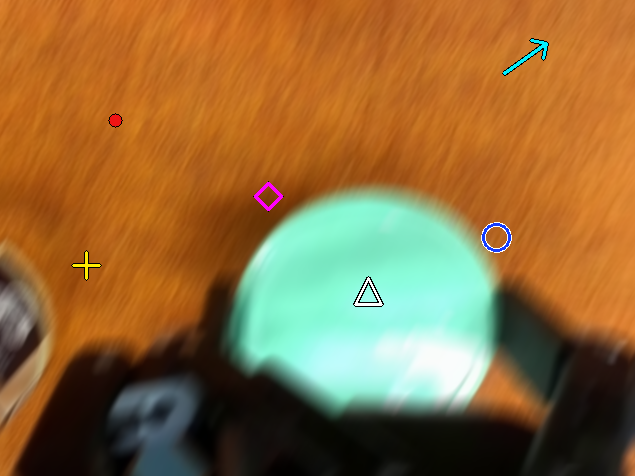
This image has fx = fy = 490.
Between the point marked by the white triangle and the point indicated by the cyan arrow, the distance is 5 inches.
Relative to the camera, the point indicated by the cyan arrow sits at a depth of 8 inches.
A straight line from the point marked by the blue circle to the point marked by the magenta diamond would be 4 inches long.
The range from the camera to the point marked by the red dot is 7 inches.
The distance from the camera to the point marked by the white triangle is 6 inches.
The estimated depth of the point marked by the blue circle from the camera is 8 inches.
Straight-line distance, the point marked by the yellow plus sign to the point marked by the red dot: 2 inches.
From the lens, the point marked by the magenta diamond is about 8 inches away.
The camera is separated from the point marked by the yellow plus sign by 8 inches.
